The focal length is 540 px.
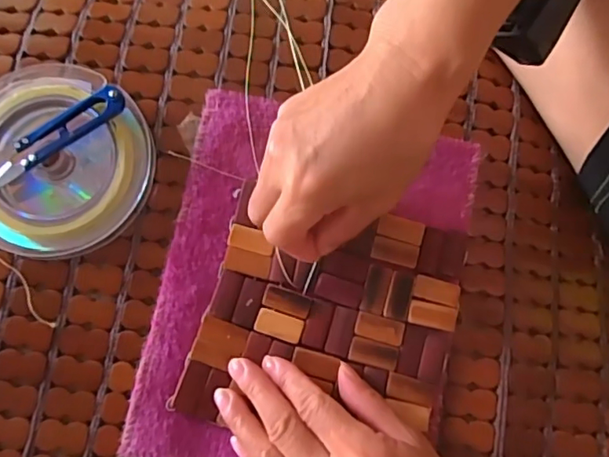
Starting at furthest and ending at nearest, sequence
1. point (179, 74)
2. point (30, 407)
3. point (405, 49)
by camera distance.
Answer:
point (179, 74), point (30, 407), point (405, 49)

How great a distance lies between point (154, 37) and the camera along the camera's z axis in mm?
352

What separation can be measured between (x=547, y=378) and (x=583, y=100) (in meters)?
0.17

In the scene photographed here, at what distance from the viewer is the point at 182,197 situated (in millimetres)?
325

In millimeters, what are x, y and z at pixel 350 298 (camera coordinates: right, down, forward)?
(27, 42, 321)

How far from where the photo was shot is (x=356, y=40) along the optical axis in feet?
1.17

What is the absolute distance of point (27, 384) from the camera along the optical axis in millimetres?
307

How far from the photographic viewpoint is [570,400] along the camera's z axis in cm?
32.4

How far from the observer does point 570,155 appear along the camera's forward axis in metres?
0.35

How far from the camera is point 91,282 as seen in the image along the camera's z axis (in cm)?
31.9

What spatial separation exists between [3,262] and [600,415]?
366mm

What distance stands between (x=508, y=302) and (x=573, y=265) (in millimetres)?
58

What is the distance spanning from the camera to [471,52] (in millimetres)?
236

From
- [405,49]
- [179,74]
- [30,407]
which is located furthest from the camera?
[179,74]

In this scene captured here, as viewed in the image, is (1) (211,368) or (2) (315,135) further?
(1) (211,368)

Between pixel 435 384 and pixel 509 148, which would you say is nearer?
pixel 435 384

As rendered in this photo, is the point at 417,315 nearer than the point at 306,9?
Yes

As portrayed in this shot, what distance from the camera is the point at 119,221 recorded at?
0.32m

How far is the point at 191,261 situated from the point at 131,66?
0.13m

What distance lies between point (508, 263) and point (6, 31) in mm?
361

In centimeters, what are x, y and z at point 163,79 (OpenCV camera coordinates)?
(-9.1, -9.6, 34.3)

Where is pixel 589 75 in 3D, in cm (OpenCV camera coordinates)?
(16.0, -8.6, 30.6)

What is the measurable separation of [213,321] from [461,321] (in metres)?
0.15
